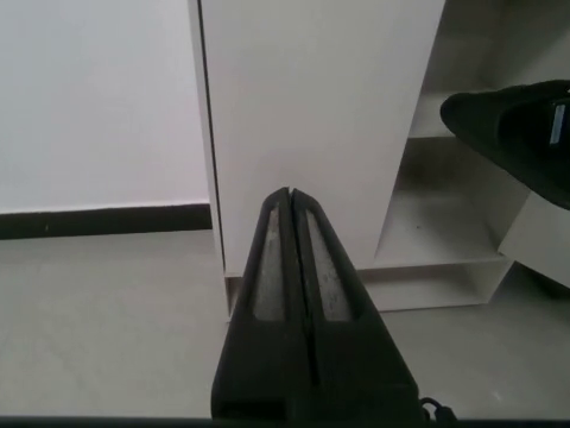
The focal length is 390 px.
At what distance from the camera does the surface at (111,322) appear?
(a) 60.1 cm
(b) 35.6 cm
(a)
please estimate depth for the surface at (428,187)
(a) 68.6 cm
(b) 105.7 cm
(a)
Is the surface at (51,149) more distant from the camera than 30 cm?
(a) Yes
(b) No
(a)
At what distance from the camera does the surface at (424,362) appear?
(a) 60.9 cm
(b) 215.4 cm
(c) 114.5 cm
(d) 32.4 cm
(a)
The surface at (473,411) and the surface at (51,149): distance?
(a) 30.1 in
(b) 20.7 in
(a)
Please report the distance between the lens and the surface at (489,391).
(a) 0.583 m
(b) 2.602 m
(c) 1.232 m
(a)
